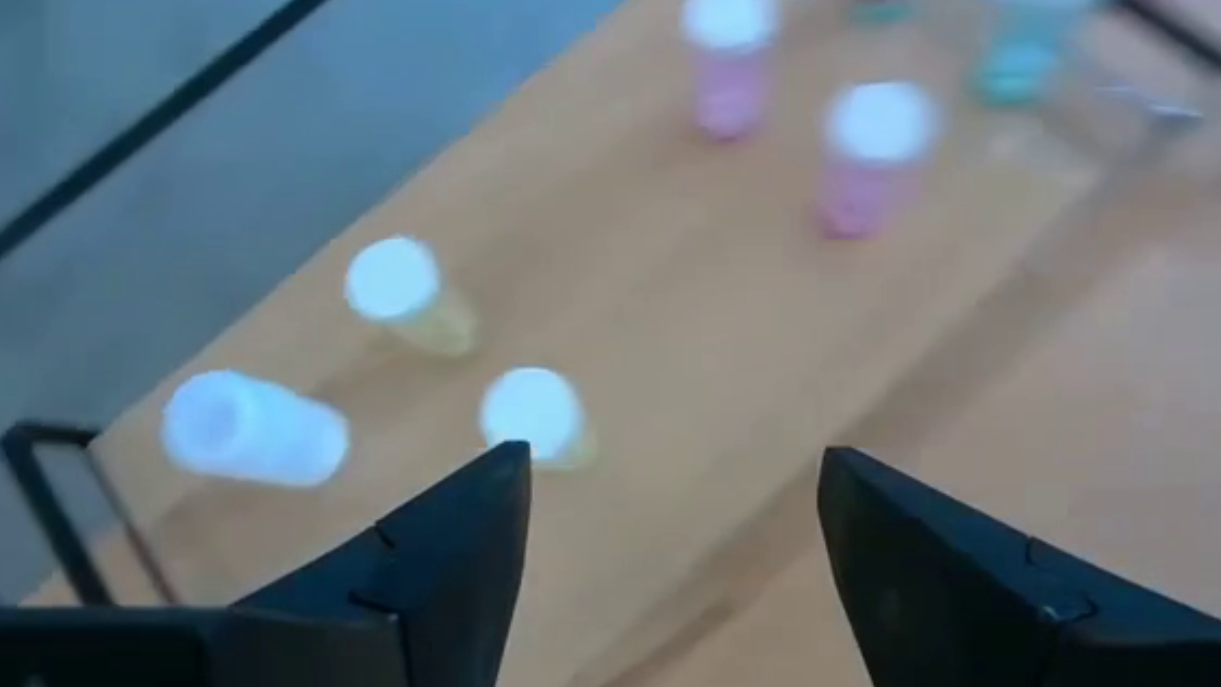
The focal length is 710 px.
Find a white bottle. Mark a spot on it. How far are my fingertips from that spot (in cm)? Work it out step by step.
Where the fingertips would meet: pixel (679, 482), depth: about 11.0 cm
White bottle: pixel (253, 431), depth: about 21.6 cm
Ahead = object depth - fingertip depth = 21.6 - 11.0 = 10.6 cm
Right of the fingertips: about -12.2 cm
Down from the fingertips: about 0.3 cm
Straight-line distance = sqrt(ahead^2 + right^2 + down^2) = sqrt(10.6^2 + (-12.2)^2 + 0.3^2) = 16.2 cm
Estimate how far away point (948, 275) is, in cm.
26.0
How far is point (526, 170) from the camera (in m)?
0.290
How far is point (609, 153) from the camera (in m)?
0.288
